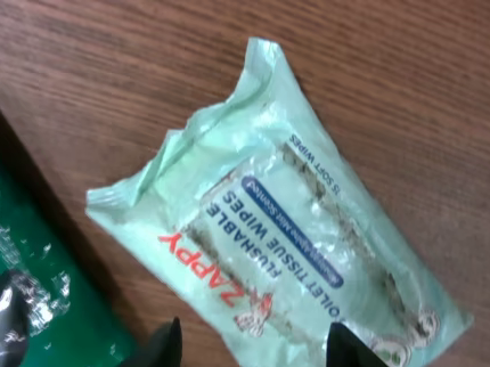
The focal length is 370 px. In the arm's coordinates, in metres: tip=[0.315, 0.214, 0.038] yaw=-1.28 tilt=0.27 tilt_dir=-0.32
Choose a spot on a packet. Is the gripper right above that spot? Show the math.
Packet: pixel (248, 217)
Where the gripper would land: (237, 280)
Error right in the picture ≈ 0.004 m
Error up in the picture ≈ 0.023 m
Picture right, in the arm's axes = (cos(yaw), sin(yaw)) = (cos(-1.28), sin(-1.28)) = (0.287, -0.958)
Picture up, in the arm's axes = (-sin(yaw), cos(yaw)) = (0.958, 0.287)
Move = error right * picture right + error up * picture up = 0.004 * (0.287, -0.958) + 0.023 * (0.958, 0.287) = (0.023, 0.003) m
Target = tip + move = (0.315, 0.214) + (0.023, 0.003) = (0.338, 0.217) m
Length of the move = sqrt(0.023^2 + 0.003^2) = 0.023 m
Lined up (within 0.02 m)? 0.023 >= 0.02, so no
